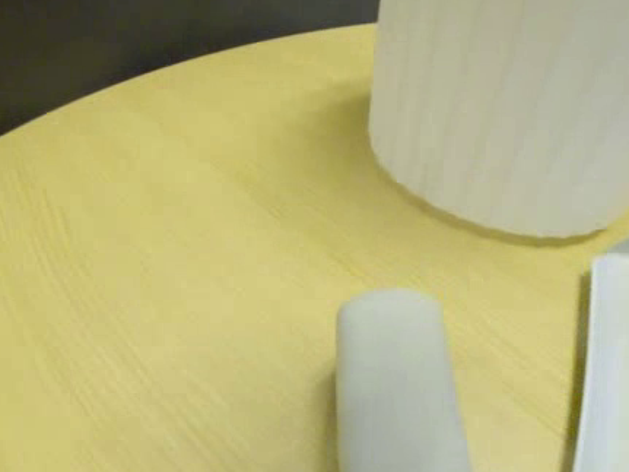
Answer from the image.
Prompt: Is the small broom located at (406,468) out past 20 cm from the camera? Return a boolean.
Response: False

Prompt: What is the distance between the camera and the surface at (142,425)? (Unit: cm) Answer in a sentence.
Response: The camera is separated from the surface at (142,425) by 16.9 cm.

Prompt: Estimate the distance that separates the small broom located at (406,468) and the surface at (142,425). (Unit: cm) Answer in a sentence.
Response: The segment joining the small broom located at (406,468) and the surface at (142,425) has a length of 12.2 cm.

